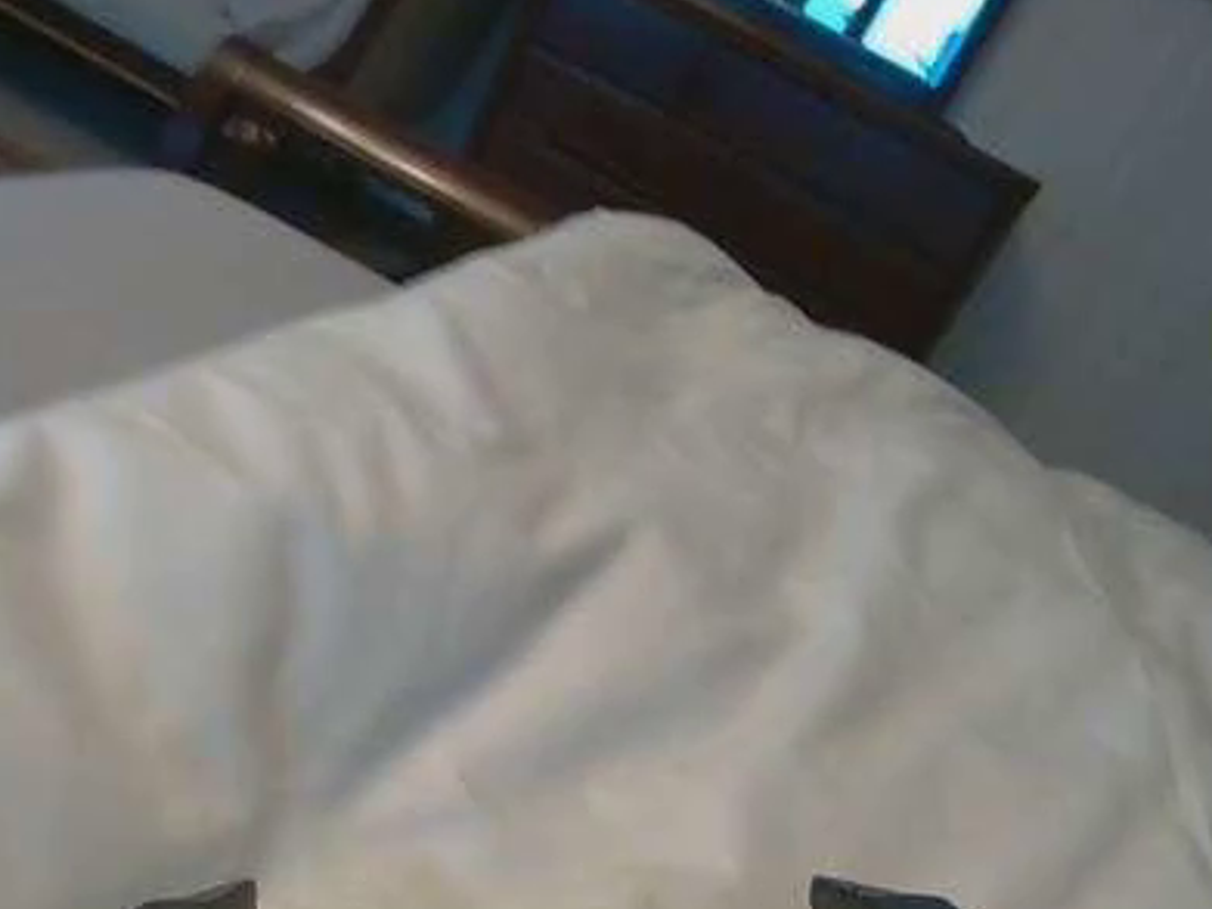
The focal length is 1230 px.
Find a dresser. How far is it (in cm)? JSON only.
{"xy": [640, 97], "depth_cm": 263.0}
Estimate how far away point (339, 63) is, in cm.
255.3
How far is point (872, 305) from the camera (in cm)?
264.6
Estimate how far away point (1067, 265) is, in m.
2.954
